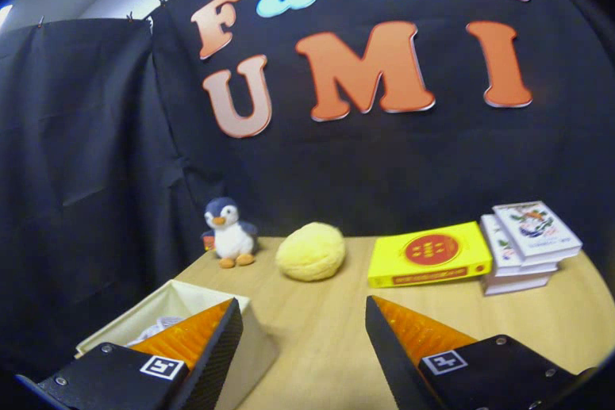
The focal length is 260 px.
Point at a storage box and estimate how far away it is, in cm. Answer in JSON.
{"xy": [181, 298], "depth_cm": 41.7}
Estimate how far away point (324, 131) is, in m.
0.80
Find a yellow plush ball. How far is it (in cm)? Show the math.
Location: (311, 250)
Edges: (276, 251), (345, 251)
Size in the image = 345 - 276 = 69 px
Physical size ≈ 16.5 cm
Distance = focal length × physical size / size in the image = 260 × 16.5 / 69 = 62.2 cm
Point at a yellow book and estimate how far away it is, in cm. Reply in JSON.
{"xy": [441, 254], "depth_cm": 50.7}
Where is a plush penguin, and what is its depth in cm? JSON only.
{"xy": [233, 232], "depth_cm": 73.6}
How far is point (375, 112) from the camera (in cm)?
69.9
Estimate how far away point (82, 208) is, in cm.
74.5
